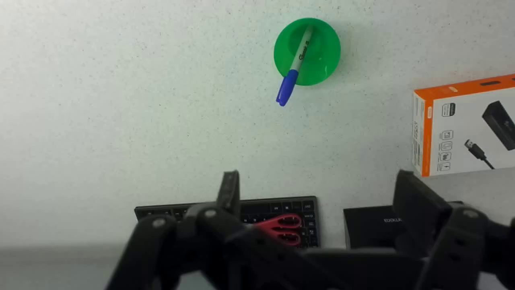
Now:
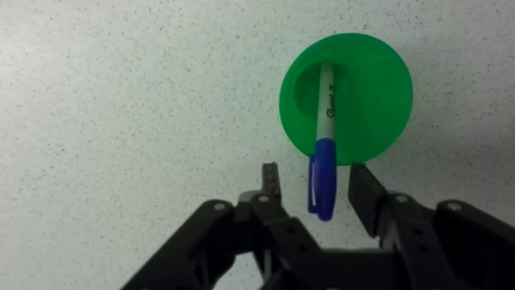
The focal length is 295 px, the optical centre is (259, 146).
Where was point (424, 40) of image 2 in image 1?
[371, 23]
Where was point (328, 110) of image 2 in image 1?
[300, 55]
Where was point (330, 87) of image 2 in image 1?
[306, 42]
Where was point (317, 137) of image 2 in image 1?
[290, 68]
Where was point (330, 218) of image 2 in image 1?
[284, 104]
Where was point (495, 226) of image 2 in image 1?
on the gripper
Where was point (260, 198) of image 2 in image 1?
on the gripper
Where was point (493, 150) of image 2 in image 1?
[397, 98]
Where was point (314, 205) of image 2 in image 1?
[279, 98]
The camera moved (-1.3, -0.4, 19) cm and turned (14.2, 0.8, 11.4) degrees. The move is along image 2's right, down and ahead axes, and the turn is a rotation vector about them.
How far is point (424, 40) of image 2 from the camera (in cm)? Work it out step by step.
In image 1: (371, 23)
Lens distortion: small
Corrected for the turn = (371, 23) rotated by (-14.2, -0.8, -11.4) degrees = (341, 85)
Parallax in x = 341 - 424 = -83 px
Pixels from centre = 341 - 259 = 82 px
Depth = (focal length × move right - pixels from centre × move ahead) / parallax = (295 × (-1.3) - 82 × 19) / (-83) = (-383.5 - 1558) / (-83) = -1941.5 / (-83) = 23.4 cm
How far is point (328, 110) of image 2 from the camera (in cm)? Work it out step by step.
In image 1: (300, 55)
Lens distortion: small
Corrected for the turn = (300, 55) rotated by (-14.2, -0.8, -11.4) degrees = (283, 125)
Parallax in x = 283 - 328 = -45 px
Pixels from centre = 283 - 259 = 24 px
Depth = (focal length × move right - pixels from centre × move ahead) / parallax = (295 × (-1.3) - 24 × 19) / (-45) = (-383.5 - 456) / (-45) = -839.5 / (-45) = 18.7 cm
